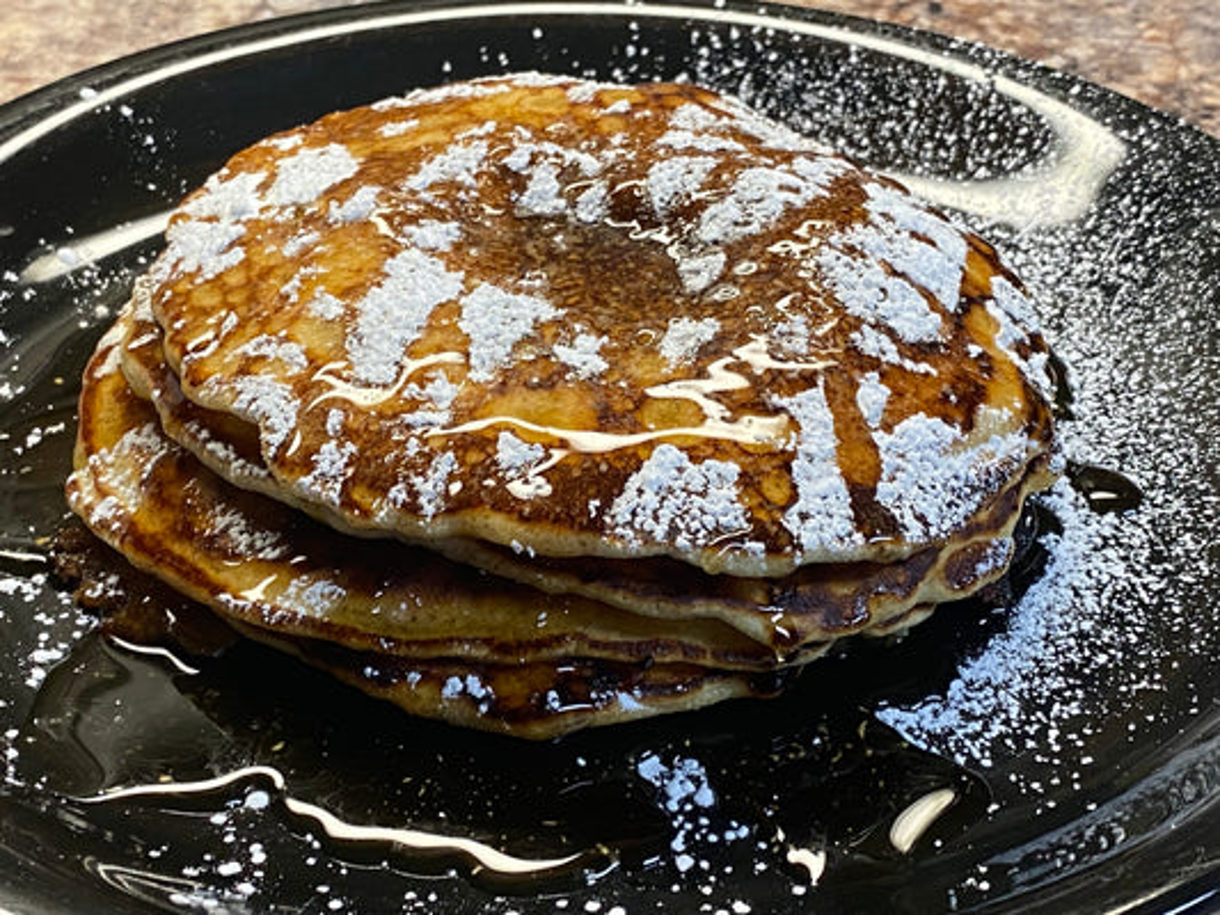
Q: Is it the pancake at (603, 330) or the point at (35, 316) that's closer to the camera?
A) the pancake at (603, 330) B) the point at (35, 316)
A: A
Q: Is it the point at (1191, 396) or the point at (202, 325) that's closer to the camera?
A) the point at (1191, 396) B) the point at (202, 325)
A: B
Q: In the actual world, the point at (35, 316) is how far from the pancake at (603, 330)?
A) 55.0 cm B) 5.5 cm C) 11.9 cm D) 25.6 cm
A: C
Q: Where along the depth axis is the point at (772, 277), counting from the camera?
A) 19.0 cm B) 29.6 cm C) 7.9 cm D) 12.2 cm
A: B
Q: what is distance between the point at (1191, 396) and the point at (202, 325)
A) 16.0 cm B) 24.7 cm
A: A
